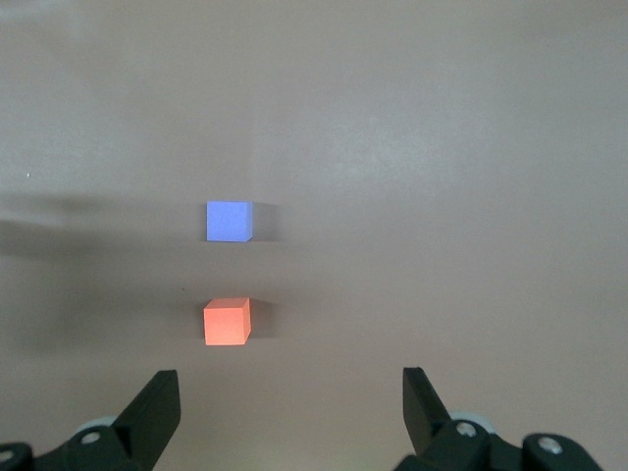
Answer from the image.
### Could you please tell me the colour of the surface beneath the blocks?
Greyish beige

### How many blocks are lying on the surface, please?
There are two blocks on the surface.

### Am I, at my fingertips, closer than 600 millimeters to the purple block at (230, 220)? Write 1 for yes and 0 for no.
1

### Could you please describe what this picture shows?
Two small, brightly coloured blocks sit on a plain greyish surface, with the black fingers of a gripper visible at the bottom edge.

